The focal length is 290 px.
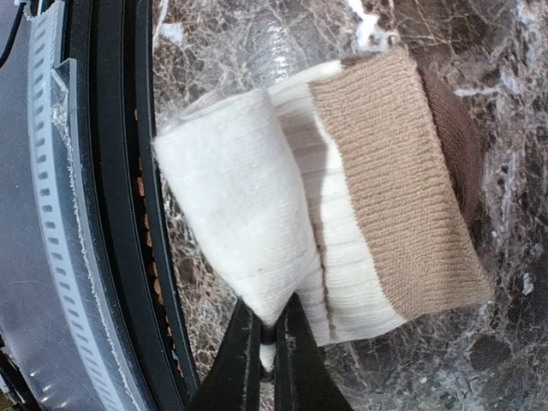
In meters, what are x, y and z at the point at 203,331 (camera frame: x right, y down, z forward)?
(-0.028, 0.057, 0.123)

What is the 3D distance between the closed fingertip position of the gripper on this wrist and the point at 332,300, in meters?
0.019

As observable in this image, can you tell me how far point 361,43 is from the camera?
2.98 inches

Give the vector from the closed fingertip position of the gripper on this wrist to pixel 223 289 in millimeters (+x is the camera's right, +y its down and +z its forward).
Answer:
(-18, 3, 32)

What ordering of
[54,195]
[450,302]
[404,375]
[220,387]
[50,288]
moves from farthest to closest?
[50,288]
[54,195]
[404,375]
[450,302]
[220,387]

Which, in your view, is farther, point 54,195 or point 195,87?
point 54,195

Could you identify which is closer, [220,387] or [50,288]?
[220,387]

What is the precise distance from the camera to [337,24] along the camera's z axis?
7.7 cm

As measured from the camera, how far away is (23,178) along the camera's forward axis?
0.551ft

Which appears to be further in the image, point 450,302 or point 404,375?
point 404,375

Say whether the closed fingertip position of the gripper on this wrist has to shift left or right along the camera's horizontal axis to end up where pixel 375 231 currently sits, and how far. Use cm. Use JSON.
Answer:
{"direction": "right", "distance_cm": 2.7}

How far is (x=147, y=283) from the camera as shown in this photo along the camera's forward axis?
0.132 m

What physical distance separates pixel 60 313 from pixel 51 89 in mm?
165

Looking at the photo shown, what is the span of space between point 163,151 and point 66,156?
11.5 cm

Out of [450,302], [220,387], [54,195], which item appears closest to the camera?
[220,387]

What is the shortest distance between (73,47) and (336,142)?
6.22 inches

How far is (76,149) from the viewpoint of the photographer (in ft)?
0.434

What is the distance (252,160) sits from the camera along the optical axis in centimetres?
6.4

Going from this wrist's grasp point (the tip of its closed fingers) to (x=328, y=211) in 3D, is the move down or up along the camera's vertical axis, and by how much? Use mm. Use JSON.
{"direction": "up", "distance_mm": 29}

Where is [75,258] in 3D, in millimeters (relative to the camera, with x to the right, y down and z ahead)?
(-114, 31, 150)

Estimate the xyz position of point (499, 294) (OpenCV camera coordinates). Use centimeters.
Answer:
(7.6, 2.9, 7.1)

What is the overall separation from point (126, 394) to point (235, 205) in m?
0.192

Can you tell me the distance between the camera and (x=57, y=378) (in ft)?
0.779

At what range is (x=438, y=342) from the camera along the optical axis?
0.082m

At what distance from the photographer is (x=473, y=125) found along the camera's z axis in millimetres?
67
